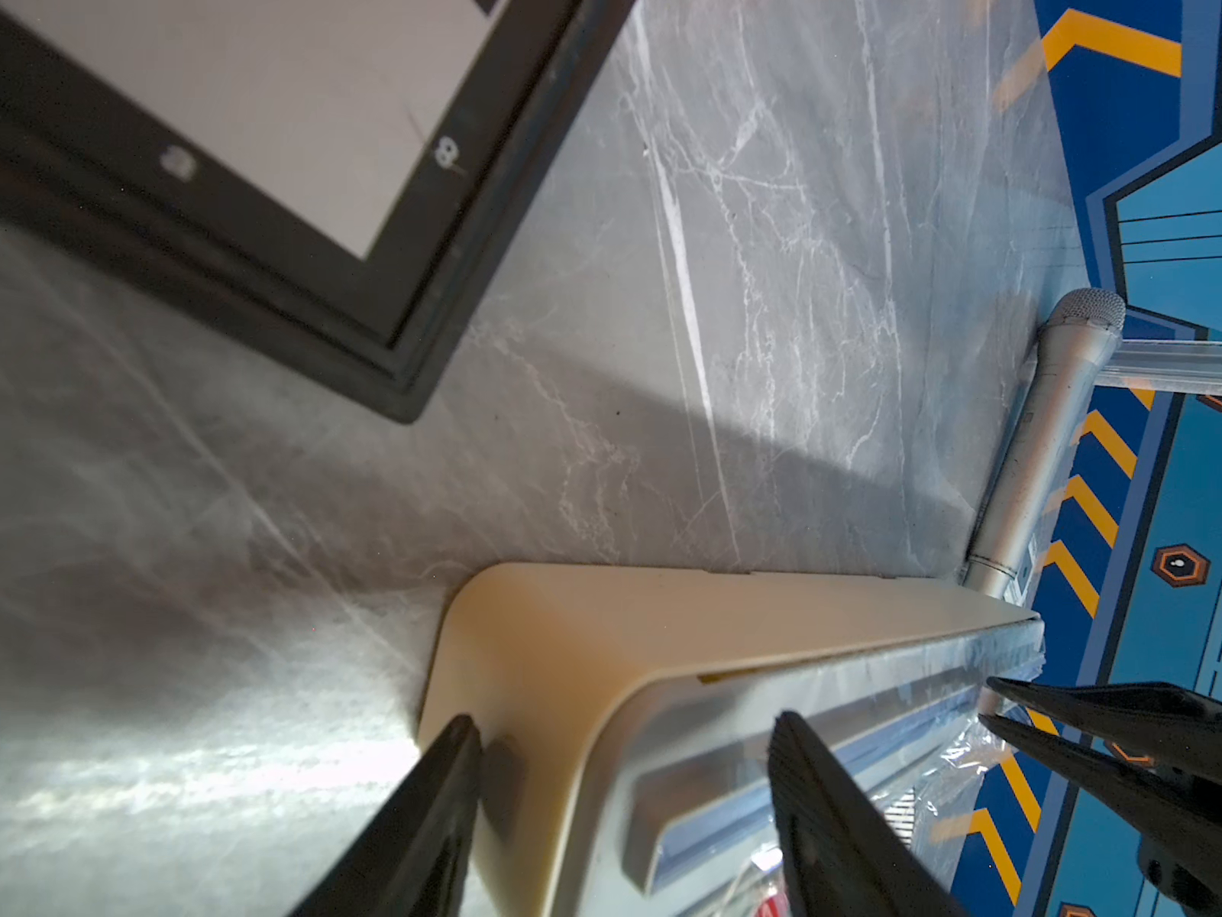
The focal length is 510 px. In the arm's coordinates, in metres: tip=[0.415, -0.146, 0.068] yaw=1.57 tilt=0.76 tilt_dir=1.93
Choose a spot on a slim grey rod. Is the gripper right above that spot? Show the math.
Slim grey rod: pixel (1042, 445)
Spot straight below the gripper: (632, 741)
Gap right in the image: about 0.421 m
Gap up in the image: about -0.012 m, after correcting for the viewing angle (in raw pixels, the point is above the landing spot)
Image right, in the arm's axes = (cos(yaw), sin(yaw)) = (cos(1.57), sin(1.57)) = (0.001, 1.000)
Image up, in the arm's axes = (-sin(yaw), cos(yaw)) = (-1.000, 0.001)
Move = gap right * image right + gap up * image up = 0.421 * (0.001, 1.000) + (-0.012) * (-1.000, 0.001) = (0.012, 0.421) m
Goal = tip + move = (0.415, -0.146) + (0.012, 0.421) = (0.427, 0.275) m
Distance to move = sqrt(0.012^2 + 0.421^2) = 0.421 m
Lined up (within 0.02 m)? 0.421 >= 0.02, so no
